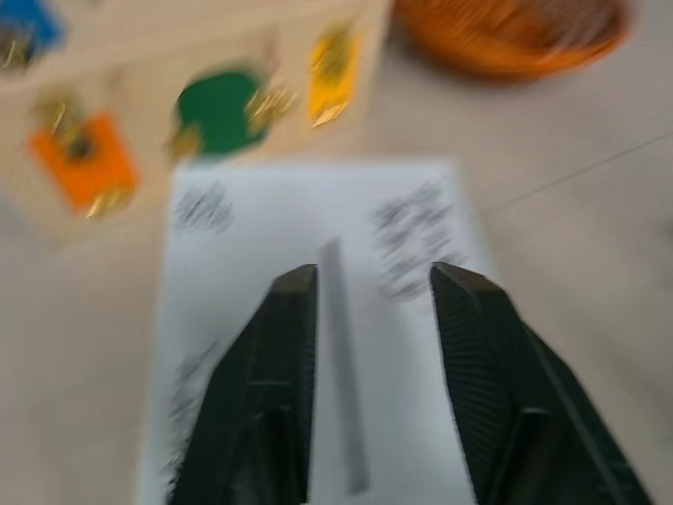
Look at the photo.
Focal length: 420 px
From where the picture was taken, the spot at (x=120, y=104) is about 9.4 in away.
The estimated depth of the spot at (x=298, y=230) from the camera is 6.2 in.
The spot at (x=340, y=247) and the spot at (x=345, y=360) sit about 1.7 in from each other.
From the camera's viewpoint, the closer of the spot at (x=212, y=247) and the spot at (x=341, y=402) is the spot at (x=341, y=402).
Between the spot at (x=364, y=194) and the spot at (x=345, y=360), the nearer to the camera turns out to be the spot at (x=345, y=360).
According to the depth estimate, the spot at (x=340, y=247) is 6.2 in from the camera.
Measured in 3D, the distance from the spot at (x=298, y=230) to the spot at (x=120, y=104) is 6.2 in.
